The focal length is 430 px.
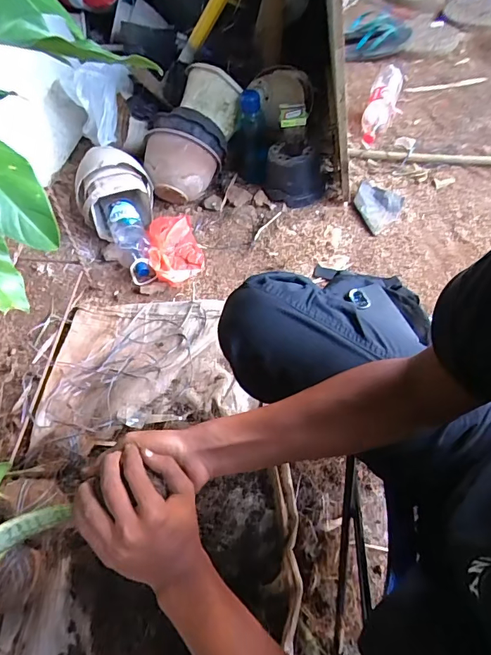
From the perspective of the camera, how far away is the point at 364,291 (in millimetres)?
920

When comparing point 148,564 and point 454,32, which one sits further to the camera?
point 454,32

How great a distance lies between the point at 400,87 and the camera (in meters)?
1.305

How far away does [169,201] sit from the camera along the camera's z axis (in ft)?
4.089

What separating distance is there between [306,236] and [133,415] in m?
0.615

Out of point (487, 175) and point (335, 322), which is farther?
point (487, 175)

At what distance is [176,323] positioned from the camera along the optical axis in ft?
3.278

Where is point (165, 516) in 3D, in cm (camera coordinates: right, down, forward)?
(-7.0, 16.6, 37.8)

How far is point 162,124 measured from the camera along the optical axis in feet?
3.653

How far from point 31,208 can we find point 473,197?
1.107 m

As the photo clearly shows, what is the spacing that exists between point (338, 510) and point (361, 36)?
1.505 meters

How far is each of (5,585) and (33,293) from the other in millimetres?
666

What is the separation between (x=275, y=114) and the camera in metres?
1.213

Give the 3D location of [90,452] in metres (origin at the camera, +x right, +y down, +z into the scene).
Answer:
(-0.298, 0.240, 0.827)

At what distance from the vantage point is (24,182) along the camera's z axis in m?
0.429

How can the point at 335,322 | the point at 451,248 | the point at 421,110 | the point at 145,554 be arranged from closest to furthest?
the point at 145,554 → the point at 335,322 → the point at 451,248 → the point at 421,110

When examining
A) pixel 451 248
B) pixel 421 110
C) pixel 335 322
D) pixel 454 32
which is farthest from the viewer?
pixel 454 32

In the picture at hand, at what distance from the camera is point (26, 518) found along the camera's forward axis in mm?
440

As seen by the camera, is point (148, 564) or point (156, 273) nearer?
point (148, 564)

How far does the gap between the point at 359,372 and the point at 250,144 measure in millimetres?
934

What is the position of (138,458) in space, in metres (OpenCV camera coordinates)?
(-0.101, 0.124, 0.409)

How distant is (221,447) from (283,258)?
0.720 meters

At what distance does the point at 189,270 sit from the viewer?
108.8cm
